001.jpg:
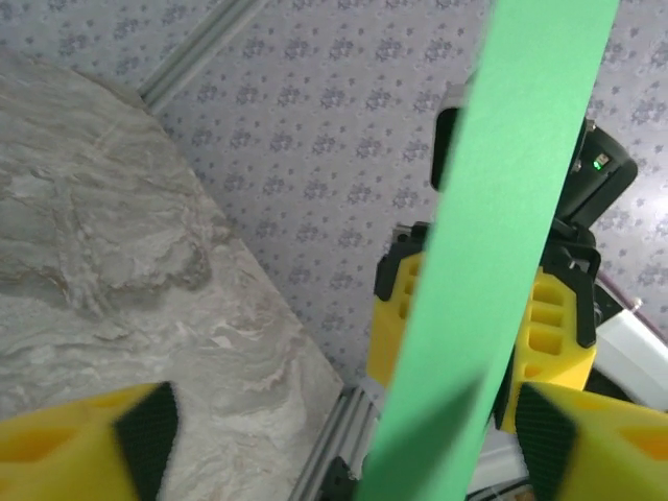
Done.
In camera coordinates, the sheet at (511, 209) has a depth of three inches.
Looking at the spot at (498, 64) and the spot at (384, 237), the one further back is the spot at (384, 237).
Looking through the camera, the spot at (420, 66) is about twenty-eight inches away.
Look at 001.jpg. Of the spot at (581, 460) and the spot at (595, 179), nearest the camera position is the spot at (581, 460).
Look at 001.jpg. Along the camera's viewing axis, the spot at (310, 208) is thirty-two inches out.
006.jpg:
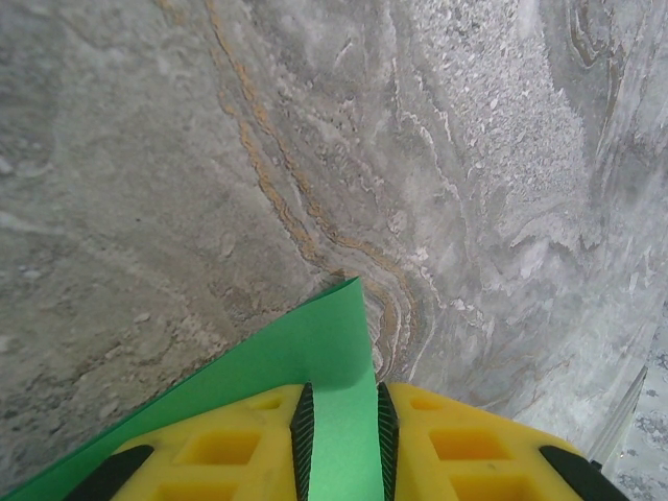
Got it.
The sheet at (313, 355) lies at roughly four inches from the camera.
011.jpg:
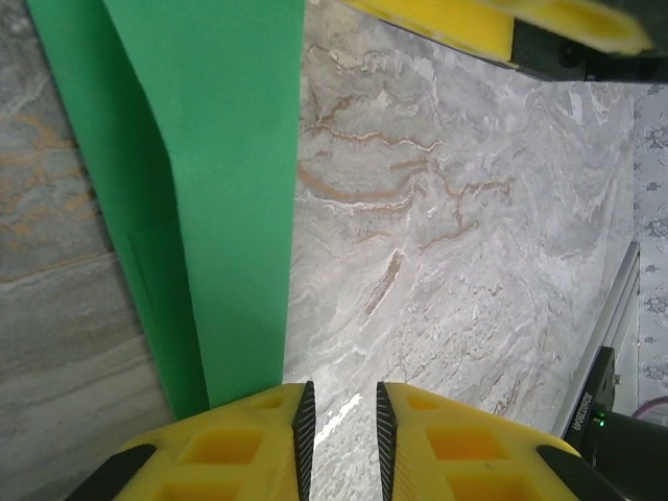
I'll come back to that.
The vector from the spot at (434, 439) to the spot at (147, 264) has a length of two inches.
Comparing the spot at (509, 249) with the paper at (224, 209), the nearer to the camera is the paper at (224, 209).
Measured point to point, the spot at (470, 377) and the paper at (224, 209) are six inches apart.
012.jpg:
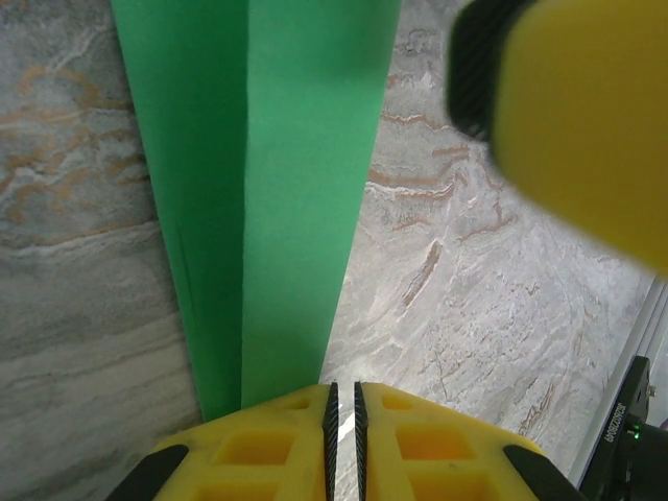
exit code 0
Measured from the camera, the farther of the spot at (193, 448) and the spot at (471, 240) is the spot at (471, 240).
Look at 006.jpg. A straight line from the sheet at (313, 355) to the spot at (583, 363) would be eleven inches long.
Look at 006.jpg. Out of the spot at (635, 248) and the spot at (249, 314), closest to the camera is the spot at (249, 314).
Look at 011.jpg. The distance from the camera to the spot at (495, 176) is seven inches.
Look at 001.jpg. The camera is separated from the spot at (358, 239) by thirty-one inches.
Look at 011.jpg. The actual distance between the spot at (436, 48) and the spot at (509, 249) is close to four inches.
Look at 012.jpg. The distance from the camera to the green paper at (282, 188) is three inches.
